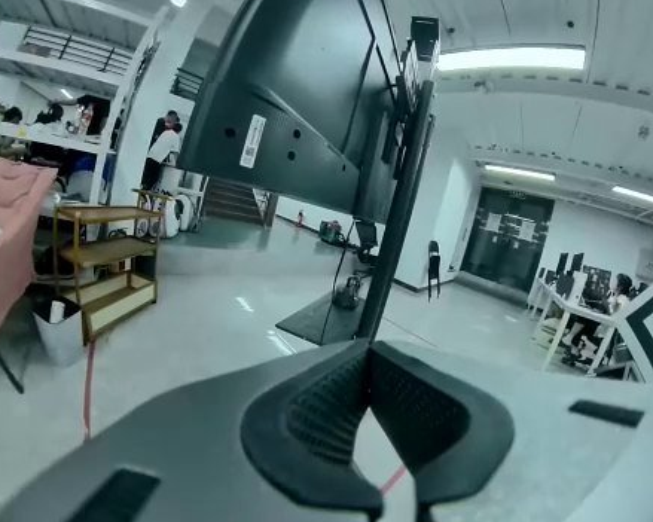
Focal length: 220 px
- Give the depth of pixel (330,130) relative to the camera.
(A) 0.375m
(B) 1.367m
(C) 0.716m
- A
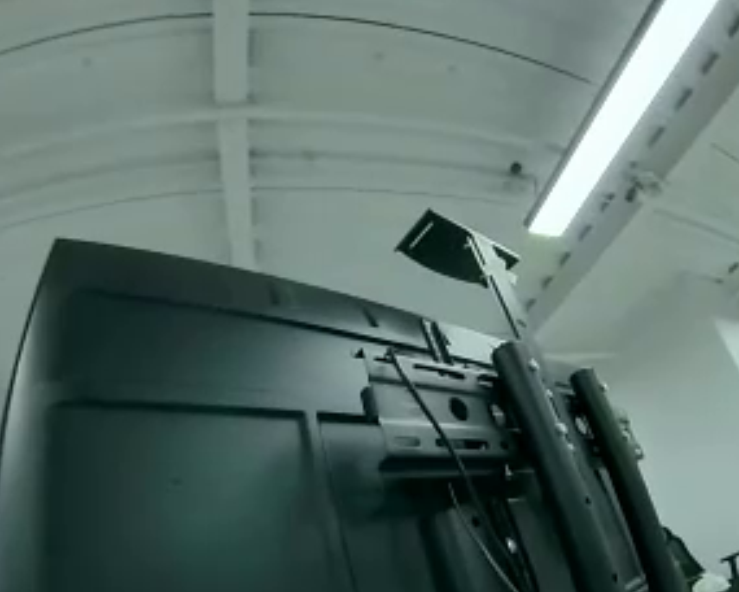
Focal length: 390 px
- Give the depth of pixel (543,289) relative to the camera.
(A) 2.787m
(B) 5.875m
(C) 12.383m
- A
